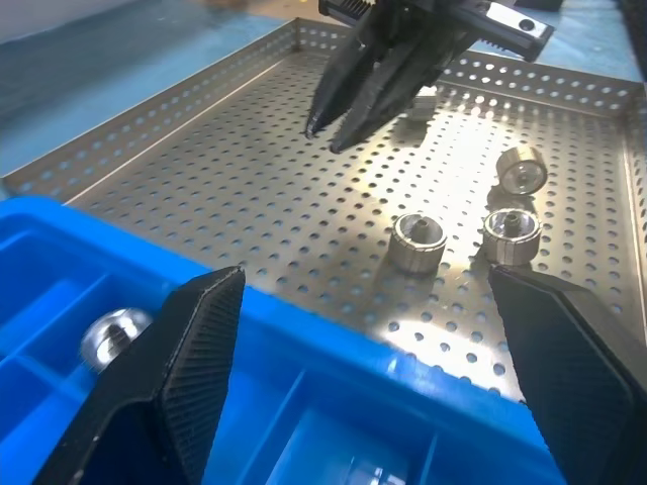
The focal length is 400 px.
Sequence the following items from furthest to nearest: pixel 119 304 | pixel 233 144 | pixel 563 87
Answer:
pixel 563 87, pixel 233 144, pixel 119 304

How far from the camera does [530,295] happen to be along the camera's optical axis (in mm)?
84

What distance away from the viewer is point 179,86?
360 millimetres

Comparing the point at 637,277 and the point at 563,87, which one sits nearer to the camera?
the point at 637,277

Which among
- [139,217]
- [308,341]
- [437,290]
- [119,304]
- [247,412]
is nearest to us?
[308,341]

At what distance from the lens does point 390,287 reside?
244 millimetres

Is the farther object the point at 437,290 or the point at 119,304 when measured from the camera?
the point at 437,290

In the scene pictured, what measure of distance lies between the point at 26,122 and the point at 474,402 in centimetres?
44.4

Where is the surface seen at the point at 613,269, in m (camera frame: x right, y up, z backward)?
(0.188, -0.015, -0.254)

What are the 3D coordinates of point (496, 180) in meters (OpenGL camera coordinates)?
(0.144, 0.055, -0.329)

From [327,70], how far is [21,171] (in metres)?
0.224

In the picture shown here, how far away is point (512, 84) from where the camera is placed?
431 millimetres

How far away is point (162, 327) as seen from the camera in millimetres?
71

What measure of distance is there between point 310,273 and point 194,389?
7.22 inches

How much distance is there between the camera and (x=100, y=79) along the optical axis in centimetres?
43.9

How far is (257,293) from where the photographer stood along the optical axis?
0.542ft

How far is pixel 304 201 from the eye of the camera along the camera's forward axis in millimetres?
300

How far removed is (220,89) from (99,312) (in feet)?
0.966

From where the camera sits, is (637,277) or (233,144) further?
(233,144)

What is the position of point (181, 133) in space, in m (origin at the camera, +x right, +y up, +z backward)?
(-0.134, 0.105, -0.366)

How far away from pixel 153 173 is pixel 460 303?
0.257 metres

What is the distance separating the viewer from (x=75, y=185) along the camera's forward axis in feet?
0.975

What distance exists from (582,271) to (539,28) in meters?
0.159
